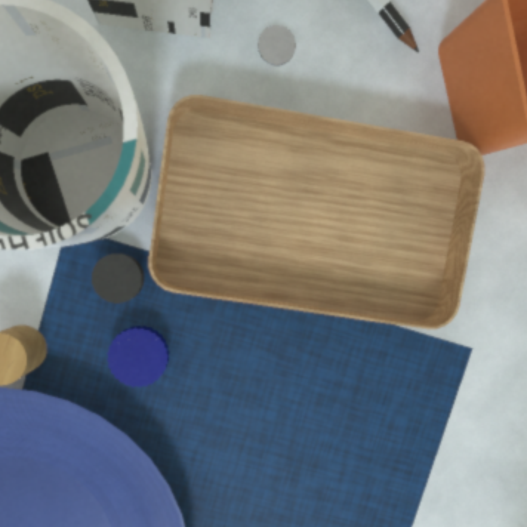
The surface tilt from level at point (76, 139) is 0 deg.
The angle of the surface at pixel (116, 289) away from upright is 90 deg.
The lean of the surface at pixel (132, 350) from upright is 90 deg.
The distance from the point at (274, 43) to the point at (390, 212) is 5 in.
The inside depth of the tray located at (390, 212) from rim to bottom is 1 in.
